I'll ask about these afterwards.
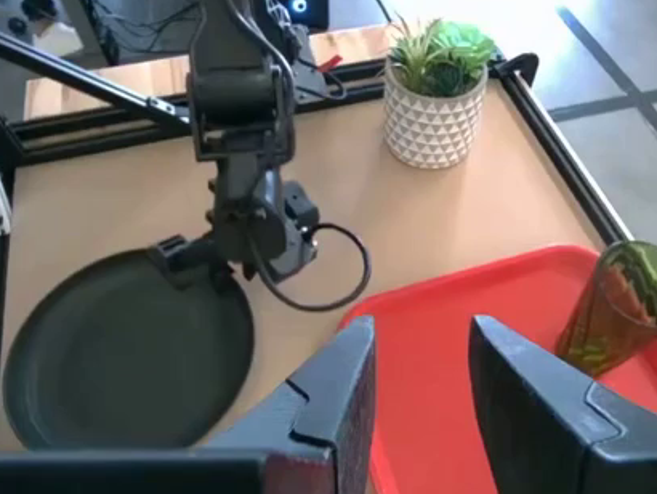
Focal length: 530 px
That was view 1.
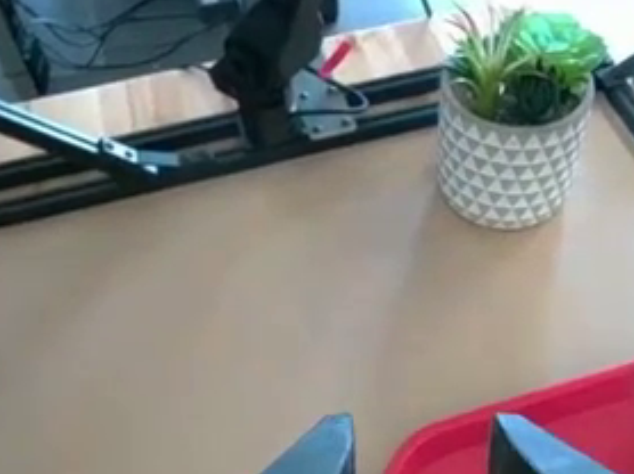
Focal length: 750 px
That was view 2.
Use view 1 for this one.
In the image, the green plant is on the right.
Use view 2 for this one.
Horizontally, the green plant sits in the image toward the right.
